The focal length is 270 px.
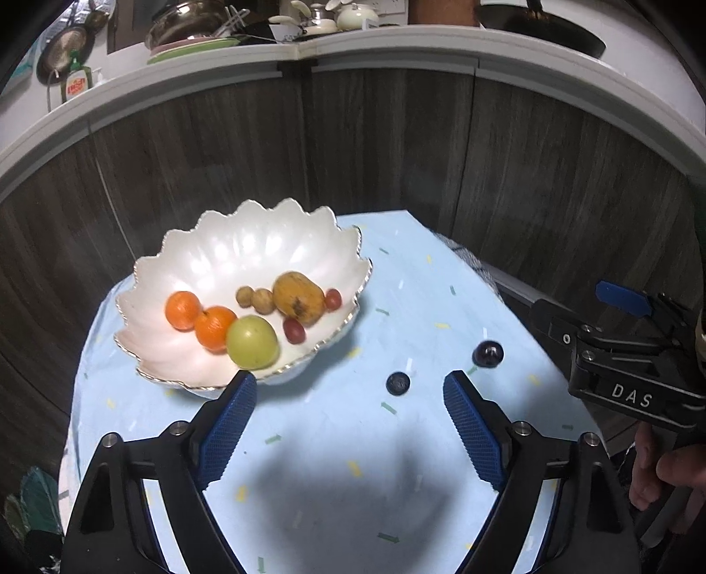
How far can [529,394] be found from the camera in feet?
0.691

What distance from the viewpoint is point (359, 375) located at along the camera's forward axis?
0.799ft

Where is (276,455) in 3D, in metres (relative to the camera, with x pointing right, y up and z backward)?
(-0.059, -0.126, -0.189)

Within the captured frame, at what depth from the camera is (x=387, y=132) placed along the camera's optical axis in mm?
413

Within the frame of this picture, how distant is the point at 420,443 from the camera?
0.635ft

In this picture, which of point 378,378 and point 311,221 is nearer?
point 378,378

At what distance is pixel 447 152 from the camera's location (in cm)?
36.6

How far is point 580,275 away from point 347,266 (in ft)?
1.187

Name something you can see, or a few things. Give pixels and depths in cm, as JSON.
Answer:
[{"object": "light blue tablecloth", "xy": [397, 282], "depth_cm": 33.0}, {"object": "small dark berry", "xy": [397, 383], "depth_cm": 22.7}, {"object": "scalloped white bowl", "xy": [247, 247], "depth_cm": 35.5}]

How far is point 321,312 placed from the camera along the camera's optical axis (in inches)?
10.41

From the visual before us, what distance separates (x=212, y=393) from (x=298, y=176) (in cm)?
57.0

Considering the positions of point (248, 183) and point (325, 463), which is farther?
point (248, 183)

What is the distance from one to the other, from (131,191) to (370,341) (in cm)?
46.0

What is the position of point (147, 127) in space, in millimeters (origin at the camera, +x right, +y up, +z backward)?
(-337, 287, -286)

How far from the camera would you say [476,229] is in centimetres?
41.2

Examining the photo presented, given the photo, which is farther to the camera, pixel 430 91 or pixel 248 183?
pixel 248 183

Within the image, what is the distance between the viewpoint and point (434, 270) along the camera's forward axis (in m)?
0.341

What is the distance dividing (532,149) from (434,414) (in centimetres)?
36.0
